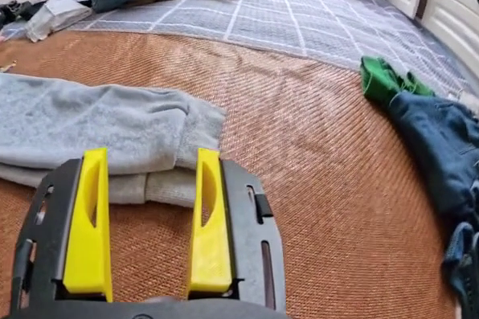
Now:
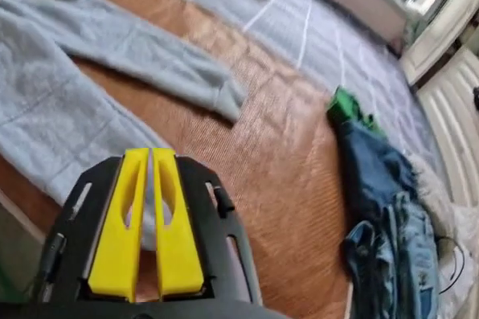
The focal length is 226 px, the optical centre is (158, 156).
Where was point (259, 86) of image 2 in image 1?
[274, 100]
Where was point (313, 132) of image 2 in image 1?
[364, 131]
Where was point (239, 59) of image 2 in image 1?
[234, 76]
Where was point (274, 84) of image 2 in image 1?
[290, 89]
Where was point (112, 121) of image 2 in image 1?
hidden
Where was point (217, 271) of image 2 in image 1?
on the gripper
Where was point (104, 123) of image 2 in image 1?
hidden
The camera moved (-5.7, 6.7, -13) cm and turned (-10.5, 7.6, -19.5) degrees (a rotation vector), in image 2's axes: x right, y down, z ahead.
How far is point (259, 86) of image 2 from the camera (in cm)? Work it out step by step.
Same point in image 1: (274, 100)
Lens distortion: too large to triangulate
Depth: about 47.1 cm
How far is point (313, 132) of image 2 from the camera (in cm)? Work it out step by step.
Same point in image 1: (364, 131)
Lens distortion: too large to triangulate
Depth: about 44.4 cm
